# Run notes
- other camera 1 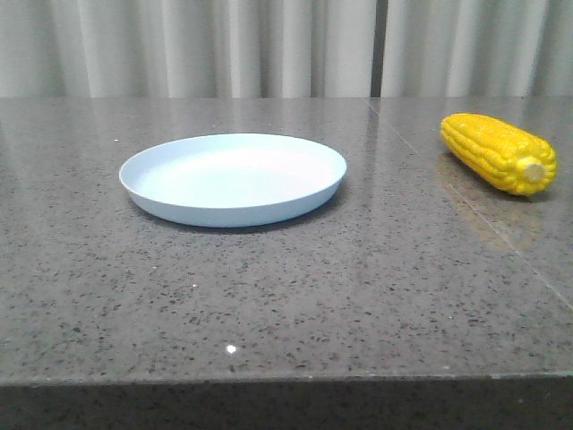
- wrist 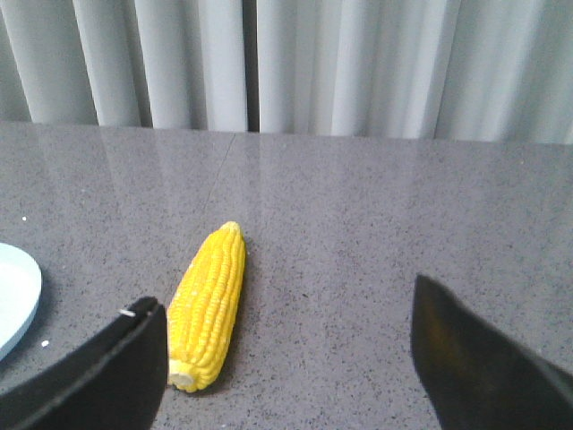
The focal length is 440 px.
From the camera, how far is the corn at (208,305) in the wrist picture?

around 12.9 in

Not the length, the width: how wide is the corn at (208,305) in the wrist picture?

around 2.0 in

